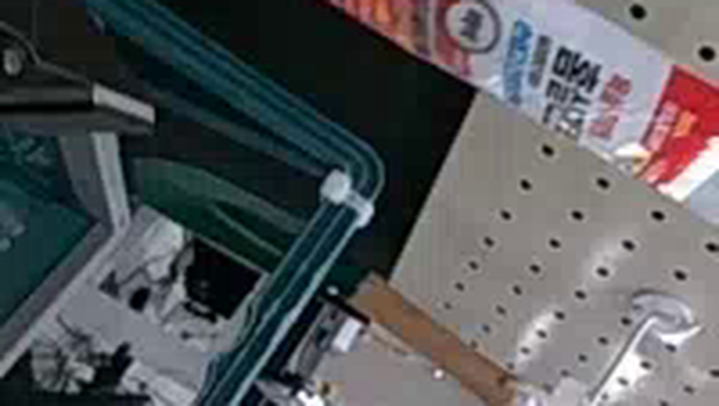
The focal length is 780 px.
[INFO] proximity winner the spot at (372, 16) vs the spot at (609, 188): spot at (372, 16)
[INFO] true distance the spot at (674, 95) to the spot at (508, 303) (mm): 279
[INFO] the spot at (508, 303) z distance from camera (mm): 450
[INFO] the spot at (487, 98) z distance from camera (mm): 345
